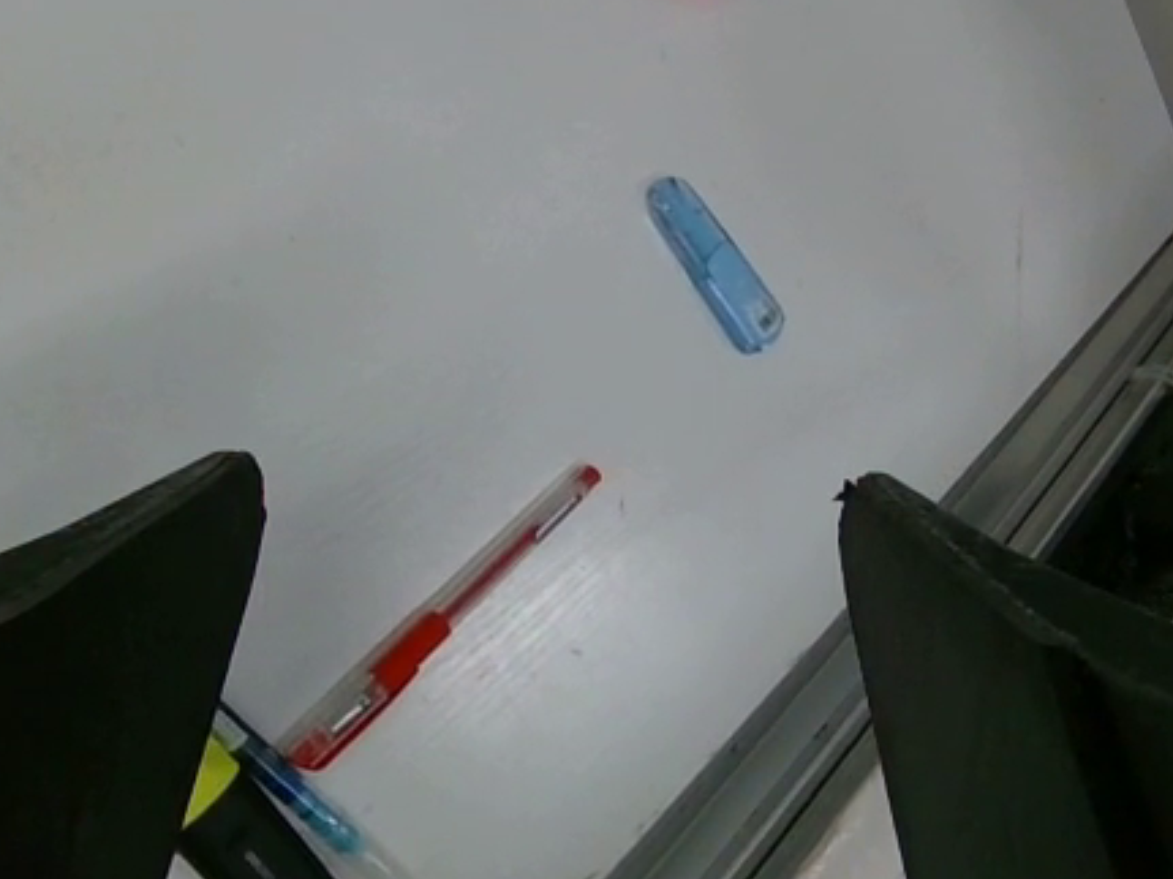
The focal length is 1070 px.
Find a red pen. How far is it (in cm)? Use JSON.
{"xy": [390, 665], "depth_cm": 35.3}
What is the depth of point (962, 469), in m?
0.55
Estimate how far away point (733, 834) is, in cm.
43.5
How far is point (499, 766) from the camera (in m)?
0.38
